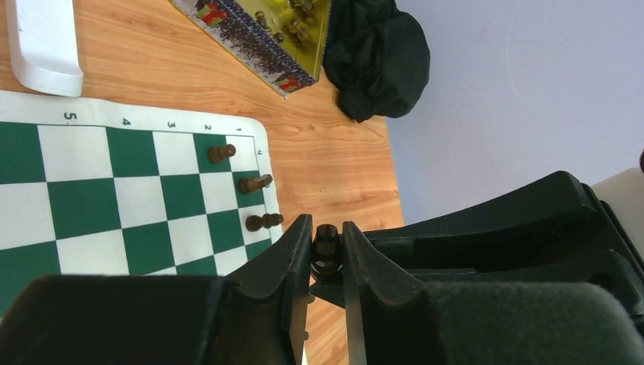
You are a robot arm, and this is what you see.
Along the camera's viewing axis, pixel column 591, row 27 is 527 mm out.
Of pixel column 146, row 49 and pixel column 450, row 16, the one nearer the lens is pixel column 146, row 49.
From the lens, pixel column 411, row 90 is about 529 mm away.
